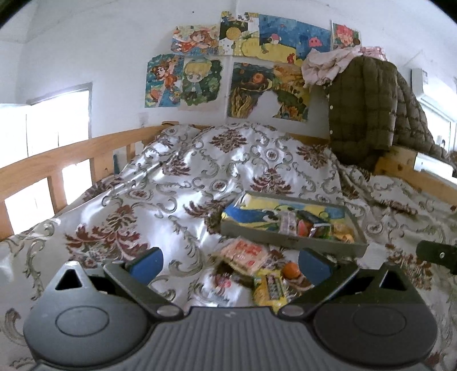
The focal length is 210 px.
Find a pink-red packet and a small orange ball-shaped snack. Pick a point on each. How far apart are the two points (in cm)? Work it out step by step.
Pink-red packet: at (246, 254), depth ≈ 37.8 cm
Small orange ball-shaped snack: at (291, 270), depth ≈ 37.6 cm
Gap across the image ≈ 9.5 cm
Depth gap = 37.8 - 37.6 = 0.2 cm
Total distance = √(gap across the image² + depth gap²) = √(9.5² + 0.2²) = 9.5 cm
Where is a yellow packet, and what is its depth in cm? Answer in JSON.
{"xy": [271, 288], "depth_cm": 31.8}
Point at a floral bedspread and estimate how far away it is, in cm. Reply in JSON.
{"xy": [200, 171], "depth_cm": 76.4}
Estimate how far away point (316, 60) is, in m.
1.003
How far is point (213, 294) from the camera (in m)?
0.285
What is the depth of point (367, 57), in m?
0.778
